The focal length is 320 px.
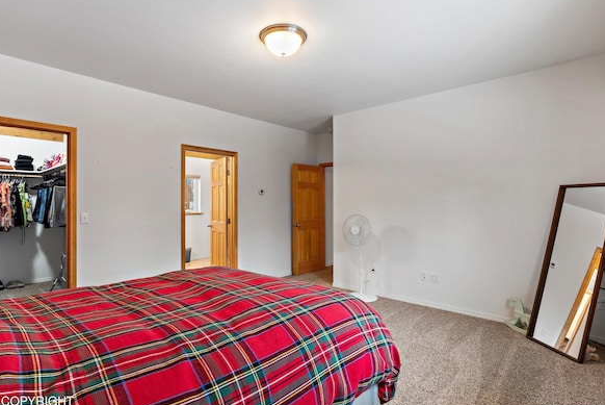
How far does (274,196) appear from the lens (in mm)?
5105

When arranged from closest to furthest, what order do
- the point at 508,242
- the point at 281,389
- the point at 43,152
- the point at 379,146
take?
the point at 281,389 → the point at 508,242 → the point at 379,146 → the point at 43,152

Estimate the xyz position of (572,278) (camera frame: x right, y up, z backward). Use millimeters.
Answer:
(2245, -632, -2792)

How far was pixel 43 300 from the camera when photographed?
60.2 inches

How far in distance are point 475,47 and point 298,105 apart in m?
2.08

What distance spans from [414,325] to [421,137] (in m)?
2.10

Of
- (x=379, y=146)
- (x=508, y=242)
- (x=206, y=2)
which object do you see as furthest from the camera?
(x=379, y=146)

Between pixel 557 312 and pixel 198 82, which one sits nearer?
pixel 557 312

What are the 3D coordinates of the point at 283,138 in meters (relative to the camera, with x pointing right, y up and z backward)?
(-0.32, 1.03, -5.26)

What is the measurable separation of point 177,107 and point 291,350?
3.48m

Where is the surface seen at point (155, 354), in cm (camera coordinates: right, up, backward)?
(-46, -47, -100)

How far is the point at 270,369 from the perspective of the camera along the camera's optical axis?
1.13 m

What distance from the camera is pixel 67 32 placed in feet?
7.58

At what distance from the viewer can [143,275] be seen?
357 cm

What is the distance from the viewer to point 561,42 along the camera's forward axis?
2604 mm

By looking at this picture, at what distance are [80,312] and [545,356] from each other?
3.13 meters

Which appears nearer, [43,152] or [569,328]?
[569,328]

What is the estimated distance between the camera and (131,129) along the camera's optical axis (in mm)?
3473

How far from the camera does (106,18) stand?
2.14m

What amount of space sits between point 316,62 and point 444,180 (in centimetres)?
196

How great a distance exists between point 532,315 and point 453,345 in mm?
825

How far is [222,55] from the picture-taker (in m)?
2.73

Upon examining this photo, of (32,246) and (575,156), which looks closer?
(575,156)
